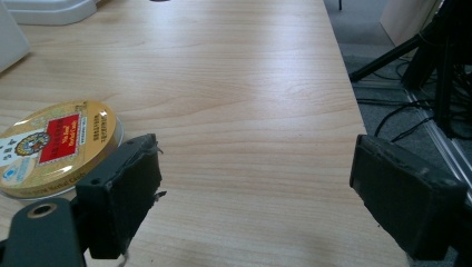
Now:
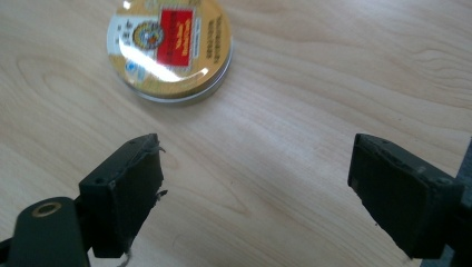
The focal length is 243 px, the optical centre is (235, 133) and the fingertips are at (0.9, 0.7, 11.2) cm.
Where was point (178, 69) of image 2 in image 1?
[64, 158]
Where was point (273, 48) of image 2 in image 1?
[168, 125]
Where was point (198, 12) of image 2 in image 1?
[84, 113]
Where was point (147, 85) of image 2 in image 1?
[27, 182]
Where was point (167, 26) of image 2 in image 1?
[53, 131]
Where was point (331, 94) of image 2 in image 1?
[231, 138]
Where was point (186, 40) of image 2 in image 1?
[72, 135]
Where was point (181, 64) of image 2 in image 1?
[67, 154]
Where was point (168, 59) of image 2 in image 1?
[53, 154]
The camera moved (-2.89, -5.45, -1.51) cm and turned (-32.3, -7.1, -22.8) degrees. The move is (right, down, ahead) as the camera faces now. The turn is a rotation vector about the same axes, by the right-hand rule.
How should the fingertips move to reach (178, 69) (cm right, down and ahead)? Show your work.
Same point in image 1: (64, 158)
Lens distortion: small
Without the rotation = (64, 158) rotated by (32.3, 7.1, 22.8) degrees = (112, -55)
Shift in y = -55 - 69 = -124 px
Pixels from centre = -55 - 133 = -188 px
Depth = (focal length * move down - pixels from centre * move ahead) / shift = (243 * (-5.45) - (-188) * (-1.51)) / (-124) = (-1324.35 - 283.88) / (-124) = -1608.23 / (-124) = 13.0 cm
Right of the camera = (x - centre x) * depth / focal length = (178 - 235) * 13.0 / 243 = -3.0 cm
Down from the camera = (y - centre y) * depth / focal length = (69 - 133) * 13.0 / 243 = -3.4 cm
Offset = (right, down, depth) - fingertips = (-3.0, -3.4, 13.0) - (0.9, 0.7, 11.2) = (-3.9, -4.1, 1.8) cm
Between the fingers? no
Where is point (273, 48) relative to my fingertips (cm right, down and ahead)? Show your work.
Same point in image 1: (168, 125)
Lens distortion: small
Without the rotation = (168, 125) rotated by (32.3, 7.1, 22.8) degrees = (229, -53)
Shift in y = -53 - 48 = -101 px
Pixels from centre = -53 - 133 = -186 px
Depth = (focal length * move down - pixels from centre * move ahead) / shift = (243 * (-5.45) - (-186) * (-1.51)) / (-101) = (-1324.35 - 280.86) / (-101) = -1605.21 / (-101) = 15.9 cm
Right of the camera = (x - centre x) * depth / focal length = (273 - 235) * 15.9 / 243 = 2.5 cm
Down from the camera = (y - centre y) * depth / focal length = (48 - 133) * 15.9 / 243 = -5.6 cm
Offset = (right, down, depth) - fingertips = (2.5, -5.6, 15.9) - (0.9, 0.7, 11.2) = (1.6, -6.3, 4.7) cm
Between the fingers? no
